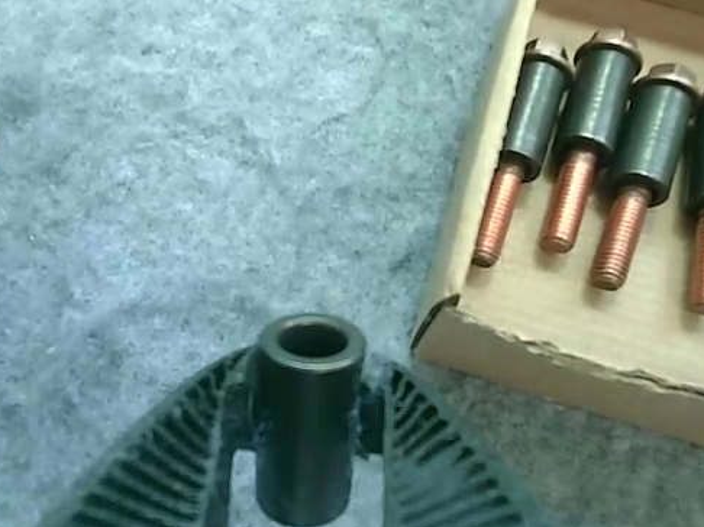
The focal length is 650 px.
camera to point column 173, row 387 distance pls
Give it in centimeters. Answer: Somewhere near 17.4 cm.
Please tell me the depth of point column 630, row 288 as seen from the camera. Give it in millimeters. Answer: That's 191 mm.
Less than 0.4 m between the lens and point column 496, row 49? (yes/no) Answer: yes
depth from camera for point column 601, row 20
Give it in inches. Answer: Roughly 8.9 in.
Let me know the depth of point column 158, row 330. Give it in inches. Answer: Roughly 7.0 in.
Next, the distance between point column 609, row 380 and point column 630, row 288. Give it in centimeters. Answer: Estimated: 6.3 cm.
